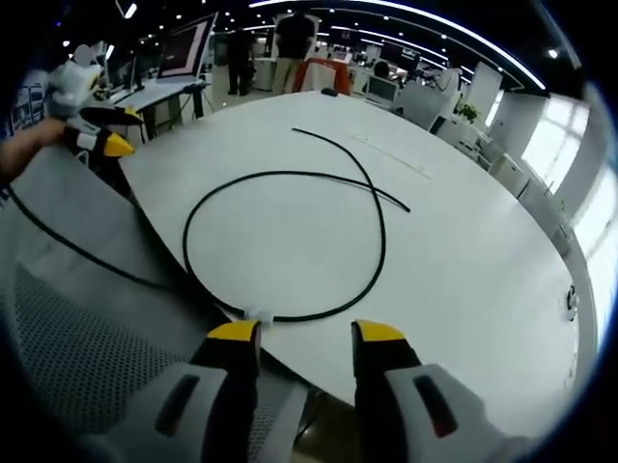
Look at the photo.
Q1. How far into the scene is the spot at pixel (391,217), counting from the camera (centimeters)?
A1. 35.7

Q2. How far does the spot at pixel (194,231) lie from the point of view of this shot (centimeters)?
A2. 27.4

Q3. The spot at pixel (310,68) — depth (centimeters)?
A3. 178.3

